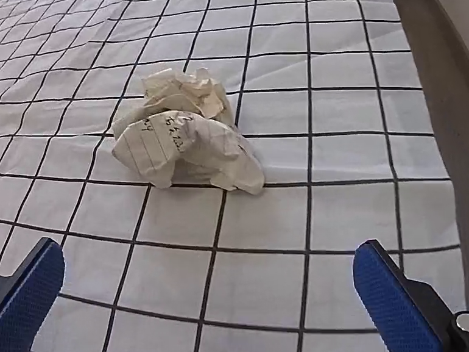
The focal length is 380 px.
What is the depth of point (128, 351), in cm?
15.9
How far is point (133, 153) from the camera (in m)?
0.192
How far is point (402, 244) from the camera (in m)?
0.161
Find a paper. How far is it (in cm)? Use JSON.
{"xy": [179, 136], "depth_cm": 19.4}
